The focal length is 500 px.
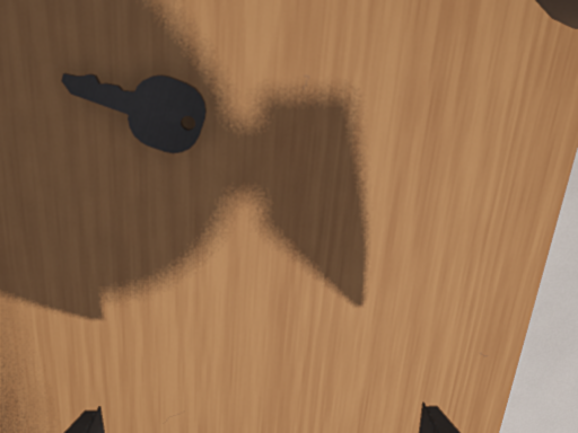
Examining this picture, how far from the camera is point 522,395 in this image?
18.2cm

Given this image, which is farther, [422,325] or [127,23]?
[422,325]

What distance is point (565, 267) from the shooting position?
0.165 meters

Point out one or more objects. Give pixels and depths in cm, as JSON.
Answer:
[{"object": "key", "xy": [149, 107], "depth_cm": 13.3}]

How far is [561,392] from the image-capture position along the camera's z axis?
18.3 cm

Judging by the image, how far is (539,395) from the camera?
18.3cm

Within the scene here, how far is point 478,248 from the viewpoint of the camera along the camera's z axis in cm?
15.9

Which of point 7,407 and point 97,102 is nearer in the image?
point 97,102

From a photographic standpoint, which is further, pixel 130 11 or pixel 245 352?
pixel 245 352

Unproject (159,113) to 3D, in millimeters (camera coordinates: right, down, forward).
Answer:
(-35, -28, 134)

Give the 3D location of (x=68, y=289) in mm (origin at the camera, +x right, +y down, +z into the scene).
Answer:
(-68, 22, 152)

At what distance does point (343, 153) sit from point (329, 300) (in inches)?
1.91

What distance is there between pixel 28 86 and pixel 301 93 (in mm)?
73

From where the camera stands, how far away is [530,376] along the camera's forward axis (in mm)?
179

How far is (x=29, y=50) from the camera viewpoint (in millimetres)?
129

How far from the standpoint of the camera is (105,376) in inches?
6.45

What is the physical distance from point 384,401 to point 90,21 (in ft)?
0.499

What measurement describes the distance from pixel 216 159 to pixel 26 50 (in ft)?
0.184
